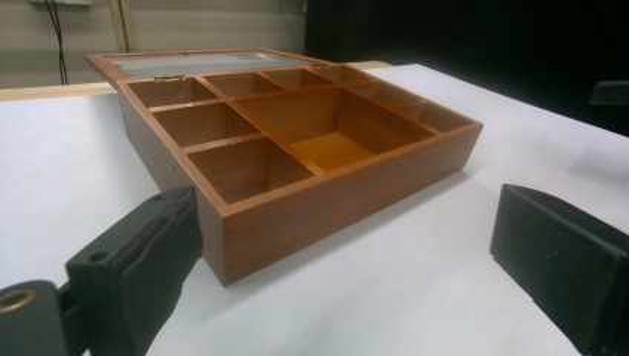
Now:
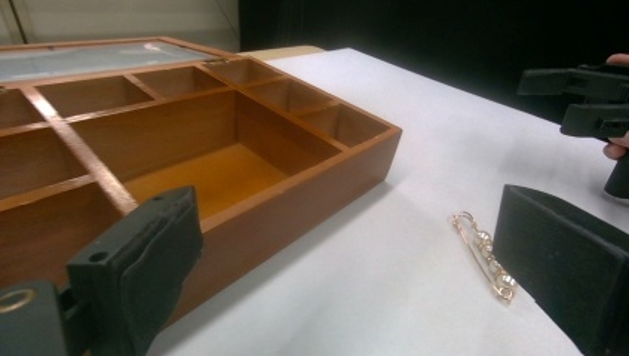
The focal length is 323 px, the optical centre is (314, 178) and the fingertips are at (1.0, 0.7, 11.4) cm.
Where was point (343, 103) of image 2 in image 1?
[429, 102]
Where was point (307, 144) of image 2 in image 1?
[402, 129]
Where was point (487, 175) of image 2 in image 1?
[556, 175]
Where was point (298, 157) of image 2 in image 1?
[392, 141]
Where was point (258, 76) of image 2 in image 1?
[351, 80]
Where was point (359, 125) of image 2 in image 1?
[444, 119]
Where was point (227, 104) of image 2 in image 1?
[333, 98]
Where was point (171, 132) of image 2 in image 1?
[293, 116]
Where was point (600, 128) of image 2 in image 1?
out of view
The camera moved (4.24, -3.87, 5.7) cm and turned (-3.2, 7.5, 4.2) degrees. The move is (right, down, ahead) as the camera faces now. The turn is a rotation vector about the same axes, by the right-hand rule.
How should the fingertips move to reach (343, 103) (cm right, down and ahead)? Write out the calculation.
Same point in image 1: (429, 102)
Lens distortion: small
With the camera's turn undone = (429, 102) rotated by (3.2, -7.5, -4.2) degrees = (378, 79)
Disparity in x = 378 − 343 = 35 px
Pixels from centre = 378 − 314 = 64 px
Depth = (focal length × move right − pixels from centre × move ahead) ÷ disparity = (323 × 4.24 − 64 × 5.7) ÷ 35 = (1369.52 − 364.8) ÷ 35 = 1004.72 ÷ 35 = 28.7 cm
Right of the camera = (x − centre x) × depth ÷ focal length = (343 − 314) × 28.7 ÷ 323 = 2.6 cm
Down from the camera = (y − centre y) × depth ÷ focal length = (103 − 178) × 28.7 ÷ 323 = -6.7 cm
From the fingertips = (right, down, depth) − fingertips = (2.6, -6.7, 28.7) − (1.0, 0.7, 11.4) = (1.6, -7.4, 17.3) cm
Would closing now pinch that exact spot? no
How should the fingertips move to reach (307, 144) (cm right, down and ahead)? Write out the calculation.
Same point in image 1: (402, 129)
Lens distortion: small
With the camera's turn undone = (402, 129) rotated by (3.2, -7.5, -4.2) degrees = (354, 107)
Disparity in x = 354 − 307 = 47 px
Pixels from centre = 354 − 314 = 40 px
Depth = (focal length × move right − pixels from centre × move ahead) ÷ disparity = (323 × 4.24 − 40 × 5.7) ÷ 47 = (1369.52 − 228) ÷ 47 = 1141.52 ÷ 47 = 24.3 cm
Right of the camera = (x − centre x) × depth ÷ focal length = (307 − 314) × 24.3 ÷ 323 = -0.5 cm
Down from the camera = (y − centre y) × depth ÷ focal length = (144 − 178) × 24.3 ÷ 323 = -2.6 cm
From the fingertips = (right, down, depth) − fingertips = (-0.5, -2.6, 24.3) − (1.0, 0.7, 11.4) = (-1.5, -3.3, 12.9) cm
Would closing now pinch that exact spot? no
